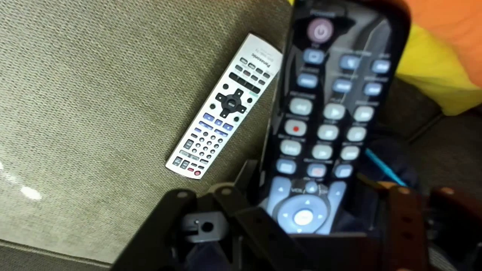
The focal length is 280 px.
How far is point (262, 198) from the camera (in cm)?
14.0
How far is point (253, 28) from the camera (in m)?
0.30
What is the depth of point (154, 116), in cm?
32.0
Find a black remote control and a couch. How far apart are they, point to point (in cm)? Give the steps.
Black remote control: pixel (348, 33), depth ≈ 10.9 cm
Couch: pixel (113, 64), depth ≈ 28.3 cm
Difference across the image ≈ 17.8 cm
Depth difference = 28.3 − 10.9 = 17.4 cm
Straight-line distance = √(difference across the image² + depth difference²) = √(17.8² + 17.4²) = 24.9 cm
